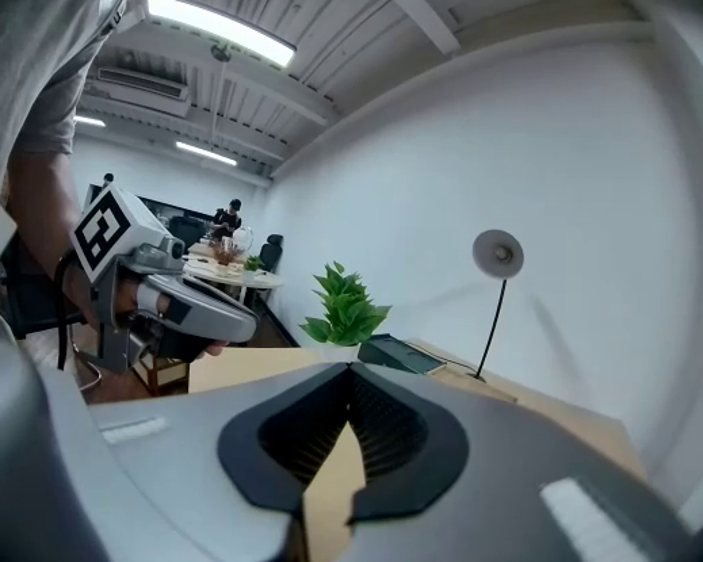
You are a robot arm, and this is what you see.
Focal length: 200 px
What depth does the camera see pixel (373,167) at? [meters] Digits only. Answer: 1.49
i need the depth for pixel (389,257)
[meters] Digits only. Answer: 1.27
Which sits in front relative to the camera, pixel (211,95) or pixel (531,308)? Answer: pixel (531,308)
